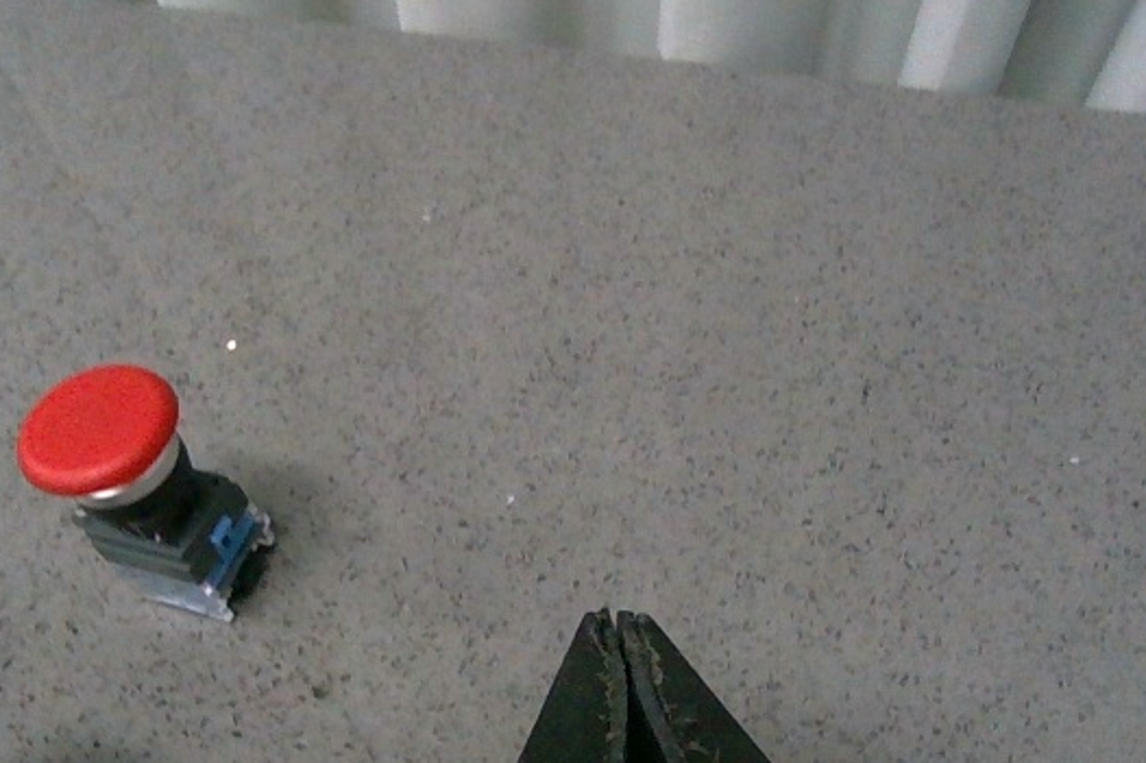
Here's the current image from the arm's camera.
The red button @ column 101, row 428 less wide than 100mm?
Yes.
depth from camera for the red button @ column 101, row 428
About 208mm.
